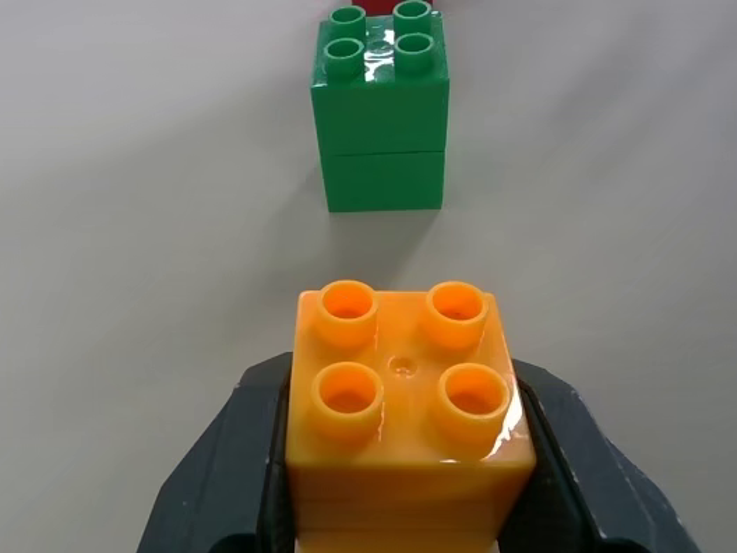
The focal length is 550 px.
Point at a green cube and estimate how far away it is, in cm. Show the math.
Pixel: (380, 87)
Endpoints: (311, 80), (449, 75)
Span in the image = sqrt((449 - 311)^2 + (80 - 75)^2) = 138 px
Real span: about 3.1 cm
Depth = focal length * real span / span in the image = 550 * 3.1 / 138 = 12.4 cm
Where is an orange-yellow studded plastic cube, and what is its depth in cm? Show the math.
Pixel: (411, 457)
Endpoints: (288, 426), (528, 429)
Span in the image = sqrt((528 - 288)^2 + (429 - 426)^2) = 240 px
Real span: about 3.1 cm
Depth = focal length * real span / span in the image = 550 * 3.1 / 240 = 7.1 cm
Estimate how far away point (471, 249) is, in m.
0.139
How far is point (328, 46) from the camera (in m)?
0.126
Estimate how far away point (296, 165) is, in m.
0.168
